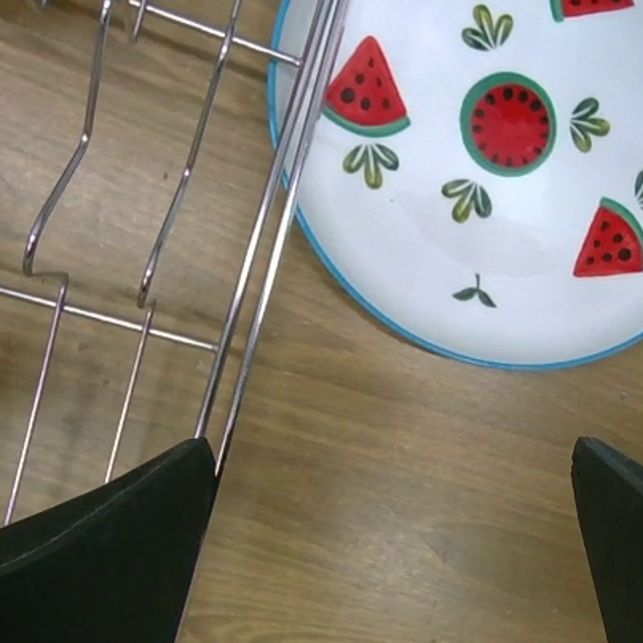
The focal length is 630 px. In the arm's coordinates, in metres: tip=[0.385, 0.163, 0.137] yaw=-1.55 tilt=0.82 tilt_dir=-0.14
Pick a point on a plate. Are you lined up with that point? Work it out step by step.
Plate: at (530, 176)
Where the gripper would land, going straight down: (352, 401)
Gap right in the picture ≈ 0.075 m
Gap up in the picture ≈ 0.094 m
Picture right, in the arm's axes = (cos(yaw), sin(yaw)) = (cos(-1.55), sin(-1.55)) = (0.021, -1.000)
Picture up, in the arm's axes = (-sin(yaw), cos(yaw)) = (1.000, 0.021)
Move = gap right × picture right + gap up × picture up = 0.075 × (0.021, -1.000) + 0.094 × (1.000, 0.021) = (0.096, -0.073) m
Goal = tip + move = (0.385, 0.163) + (0.096, -0.073) = (0.481, 0.090) m
Distance to move = √(0.096² + (-0.073)²) = 0.121 m
Lined up (within 0.02 m)? 0.121 ≥ 0.02, so no
